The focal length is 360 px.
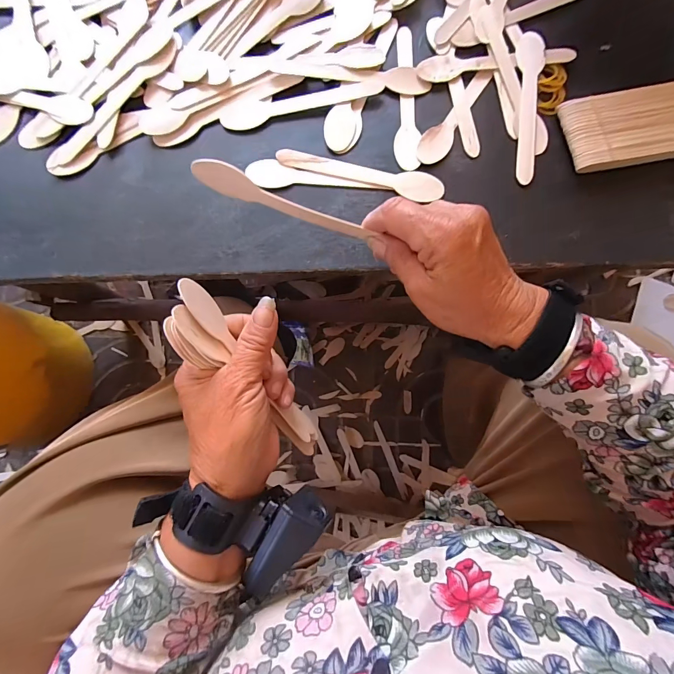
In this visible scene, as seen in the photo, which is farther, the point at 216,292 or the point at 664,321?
the point at 664,321

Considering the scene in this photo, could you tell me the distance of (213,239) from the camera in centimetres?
32.3

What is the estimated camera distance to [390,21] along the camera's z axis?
0.36m

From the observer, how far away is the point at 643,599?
19.2 centimetres

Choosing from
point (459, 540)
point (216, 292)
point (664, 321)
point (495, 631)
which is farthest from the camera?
point (664, 321)

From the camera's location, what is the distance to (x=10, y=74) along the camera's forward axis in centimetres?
34.9

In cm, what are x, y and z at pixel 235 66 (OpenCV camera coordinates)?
(-9.7, -25.9, 34.1)

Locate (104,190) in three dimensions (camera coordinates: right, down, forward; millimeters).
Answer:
(-216, -136, 332)

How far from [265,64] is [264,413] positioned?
0.33m

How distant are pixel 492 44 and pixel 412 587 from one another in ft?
1.54

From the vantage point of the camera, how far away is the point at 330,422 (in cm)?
70.8

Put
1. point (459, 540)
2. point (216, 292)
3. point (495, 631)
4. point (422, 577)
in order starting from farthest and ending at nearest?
point (216, 292)
point (459, 540)
point (422, 577)
point (495, 631)

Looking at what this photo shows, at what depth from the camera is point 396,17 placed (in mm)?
359

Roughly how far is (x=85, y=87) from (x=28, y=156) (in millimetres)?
86

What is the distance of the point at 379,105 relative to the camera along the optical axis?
0.35 meters

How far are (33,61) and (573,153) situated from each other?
0.53 m

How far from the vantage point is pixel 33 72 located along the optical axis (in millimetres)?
347

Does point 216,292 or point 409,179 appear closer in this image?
point 409,179

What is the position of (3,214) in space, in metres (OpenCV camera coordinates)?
(-0.310, -0.114, 0.332)

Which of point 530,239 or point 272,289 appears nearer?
point 530,239

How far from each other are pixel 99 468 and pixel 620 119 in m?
0.53

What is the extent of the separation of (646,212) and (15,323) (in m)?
0.88

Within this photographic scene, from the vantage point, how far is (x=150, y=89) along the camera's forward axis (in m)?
0.34
